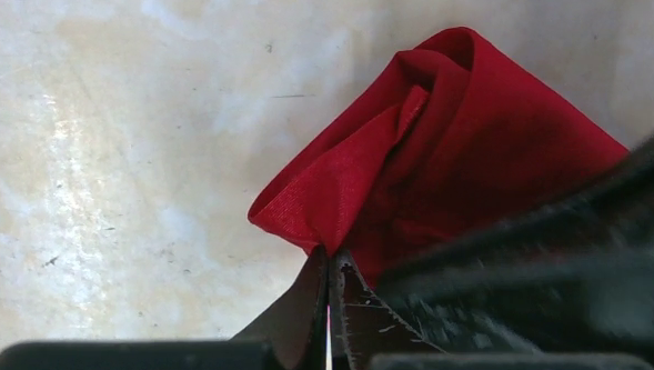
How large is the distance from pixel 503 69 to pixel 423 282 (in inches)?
2.68

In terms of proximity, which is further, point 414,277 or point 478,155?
point 478,155

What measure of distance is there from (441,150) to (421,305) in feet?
0.16

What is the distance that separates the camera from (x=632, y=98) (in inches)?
6.55

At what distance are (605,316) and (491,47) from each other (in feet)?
0.27

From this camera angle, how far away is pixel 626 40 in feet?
0.53

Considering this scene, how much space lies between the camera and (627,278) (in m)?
0.09

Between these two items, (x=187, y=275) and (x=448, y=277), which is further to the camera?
(x=187, y=275)

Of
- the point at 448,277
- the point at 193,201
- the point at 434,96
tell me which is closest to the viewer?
the point at 448,277

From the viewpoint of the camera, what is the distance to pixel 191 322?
172 mm

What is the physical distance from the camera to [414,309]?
122 millimetres

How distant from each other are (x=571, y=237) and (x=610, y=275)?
1.2 cm

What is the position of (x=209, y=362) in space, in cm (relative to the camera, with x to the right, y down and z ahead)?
(-0.8, 1.2, 3.3)

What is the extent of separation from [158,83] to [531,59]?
0.12 meters

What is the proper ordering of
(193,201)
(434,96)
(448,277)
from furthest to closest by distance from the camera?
(193,201) > (434,96) > (448,277)

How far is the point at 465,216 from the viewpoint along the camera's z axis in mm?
153

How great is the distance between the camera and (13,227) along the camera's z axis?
156 mm

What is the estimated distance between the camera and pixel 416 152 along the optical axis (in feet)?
0.47

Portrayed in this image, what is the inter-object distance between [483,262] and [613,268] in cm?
2.8

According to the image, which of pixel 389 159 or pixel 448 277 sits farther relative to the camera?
pixel 389 159

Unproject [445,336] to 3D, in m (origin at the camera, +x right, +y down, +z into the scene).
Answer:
(0.030, 0.039, 0.121)

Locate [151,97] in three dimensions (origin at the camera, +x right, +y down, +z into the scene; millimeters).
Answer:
(-55, -27, 150)

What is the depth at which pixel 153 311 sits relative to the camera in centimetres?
16.9
